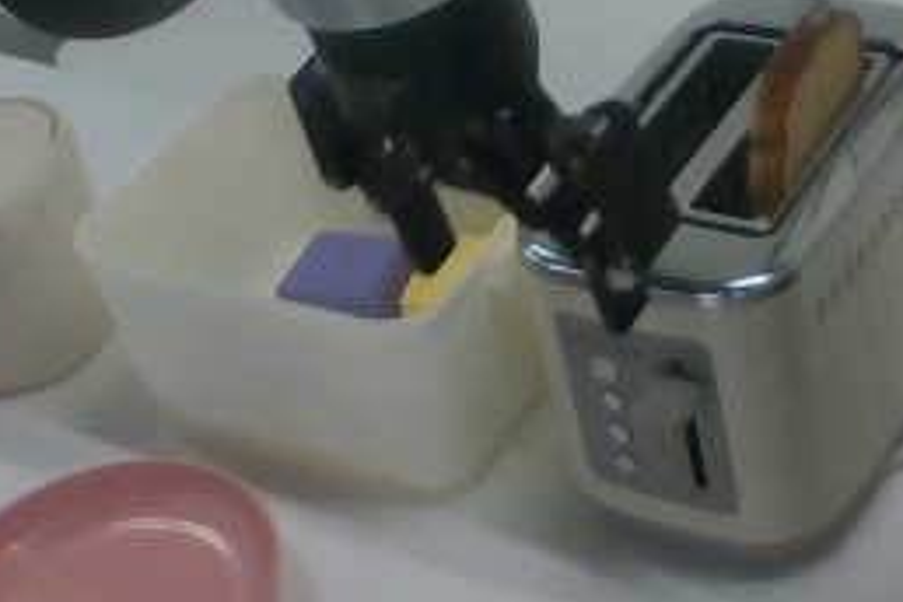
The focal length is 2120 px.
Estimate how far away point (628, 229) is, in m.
0.727
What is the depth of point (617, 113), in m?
0.722
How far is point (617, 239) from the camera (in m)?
0.733
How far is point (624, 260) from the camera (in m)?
0.738
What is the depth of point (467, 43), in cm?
69.9
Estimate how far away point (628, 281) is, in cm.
76.5
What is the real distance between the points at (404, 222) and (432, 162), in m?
0.055
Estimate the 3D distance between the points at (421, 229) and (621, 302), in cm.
9.5
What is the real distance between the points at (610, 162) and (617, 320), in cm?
8.6
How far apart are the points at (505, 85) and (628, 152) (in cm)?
4.8
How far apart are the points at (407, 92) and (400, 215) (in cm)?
12.1
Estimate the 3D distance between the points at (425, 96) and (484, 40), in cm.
2.7
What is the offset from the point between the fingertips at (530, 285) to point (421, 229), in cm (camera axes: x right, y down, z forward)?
-4.2, -2.1, 1.2
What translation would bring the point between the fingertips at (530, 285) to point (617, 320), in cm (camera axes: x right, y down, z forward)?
3.0, 1.0, -3.9
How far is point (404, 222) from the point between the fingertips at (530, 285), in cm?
5.4
